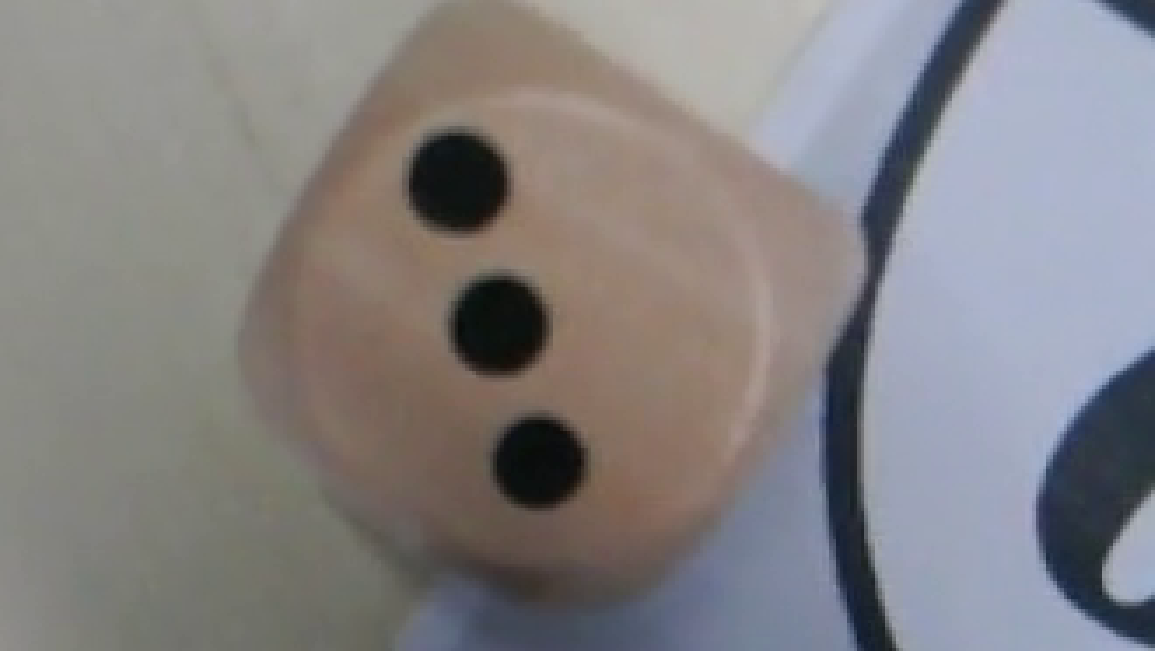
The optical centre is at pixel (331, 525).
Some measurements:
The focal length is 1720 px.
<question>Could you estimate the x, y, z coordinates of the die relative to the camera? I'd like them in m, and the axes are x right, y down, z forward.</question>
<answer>(0.012, -0.013, 0.096)</answer>
